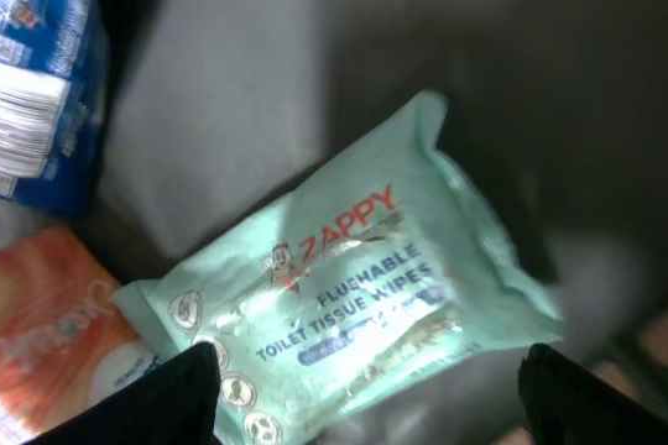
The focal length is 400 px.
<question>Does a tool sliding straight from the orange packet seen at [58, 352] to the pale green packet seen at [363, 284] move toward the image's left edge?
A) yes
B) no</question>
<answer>B</answer>
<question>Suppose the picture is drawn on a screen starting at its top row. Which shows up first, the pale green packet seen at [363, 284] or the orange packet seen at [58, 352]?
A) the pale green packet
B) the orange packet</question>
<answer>A</answer>
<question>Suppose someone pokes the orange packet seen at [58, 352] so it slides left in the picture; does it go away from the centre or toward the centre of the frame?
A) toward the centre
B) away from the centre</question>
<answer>B</answer>
